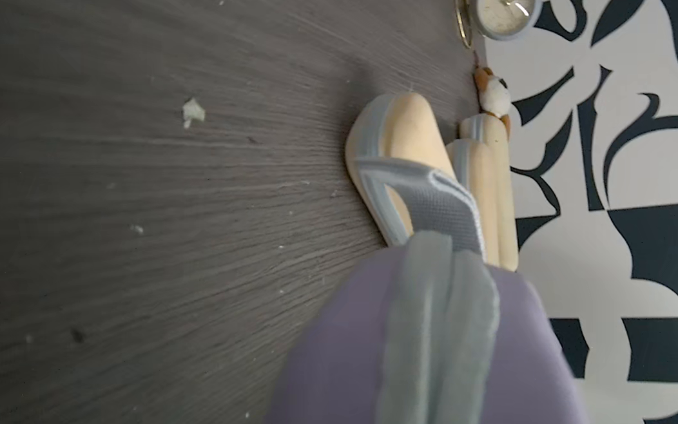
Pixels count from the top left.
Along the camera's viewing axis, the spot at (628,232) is 611 millimeters out.
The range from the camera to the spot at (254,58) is 207 millimeters.
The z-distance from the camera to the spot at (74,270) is 138 millimeters.
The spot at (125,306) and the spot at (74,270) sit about 18 millimeters from each other.
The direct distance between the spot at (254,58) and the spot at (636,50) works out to 653 millimeters.
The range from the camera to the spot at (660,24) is 577 millimeters.
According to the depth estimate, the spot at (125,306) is 149 millimeters from the camera.
